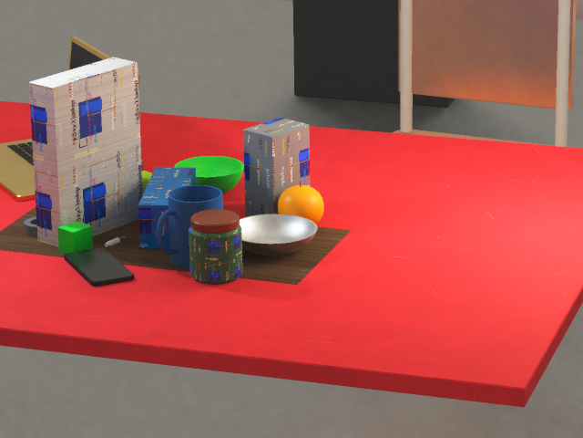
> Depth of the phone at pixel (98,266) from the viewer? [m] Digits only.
3.52
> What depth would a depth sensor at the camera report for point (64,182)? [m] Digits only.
3.60
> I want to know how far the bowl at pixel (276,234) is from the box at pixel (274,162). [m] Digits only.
0.12
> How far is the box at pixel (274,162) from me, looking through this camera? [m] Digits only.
3.68
